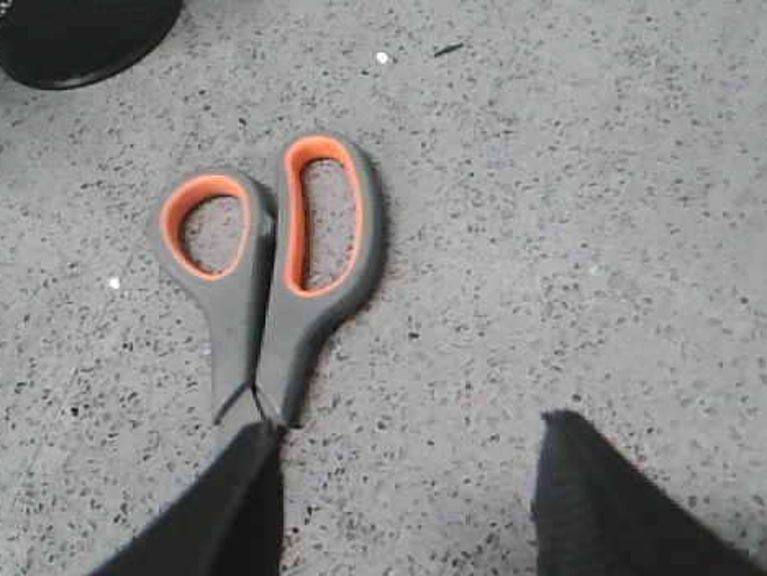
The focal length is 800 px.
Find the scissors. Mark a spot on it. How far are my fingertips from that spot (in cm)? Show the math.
Where the fingertips would meet: pixel (419, 476), depth ≈ 11.7 cm
Scissors: pixel (271, 324), depth ≈ 24.5 cm
Ahead = object depth - fingertip depth = 24.5 - 11.7 = 12.8 cm
Right of the fingertips ≈ -4.4 cm
Down from the fingertips ≈ -1.2 cm
Total distance = √(ahead² + right² + down²) = √(12.8² + (-4.4)² + (-1.2)²) = 13.6 cm
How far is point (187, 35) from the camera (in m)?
0.34
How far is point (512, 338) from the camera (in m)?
0.24
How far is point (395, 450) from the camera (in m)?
0.23
